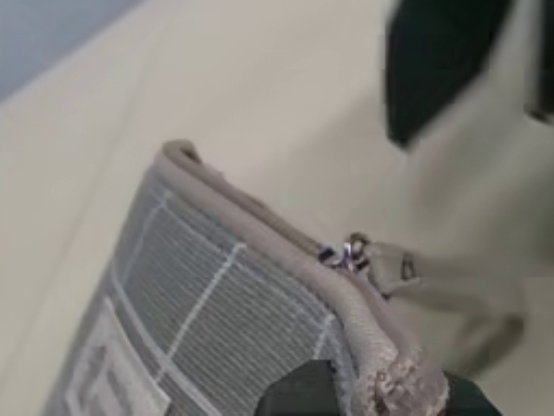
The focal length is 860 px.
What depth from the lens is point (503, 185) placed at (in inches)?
9.14

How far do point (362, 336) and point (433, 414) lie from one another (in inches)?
0.50

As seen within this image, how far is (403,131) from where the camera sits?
0.734ft

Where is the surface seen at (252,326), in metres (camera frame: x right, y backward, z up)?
(-0.004, -0.127, -0.018)

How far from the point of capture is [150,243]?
0.578 ft

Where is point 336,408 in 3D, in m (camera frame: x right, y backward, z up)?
(0.005, -0.075, -0.018)

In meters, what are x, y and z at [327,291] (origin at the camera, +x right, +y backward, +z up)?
(0.006, -0.099, -0.010)

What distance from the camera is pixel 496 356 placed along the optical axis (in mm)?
190

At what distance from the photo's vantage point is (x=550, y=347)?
182 mm

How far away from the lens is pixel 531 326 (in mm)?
190

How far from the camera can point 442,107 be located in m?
0.223

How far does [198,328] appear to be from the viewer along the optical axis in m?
0.144

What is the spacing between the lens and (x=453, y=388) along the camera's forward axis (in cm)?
7.8

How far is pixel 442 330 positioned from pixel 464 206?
0.043m

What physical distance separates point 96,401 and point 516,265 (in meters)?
0.104
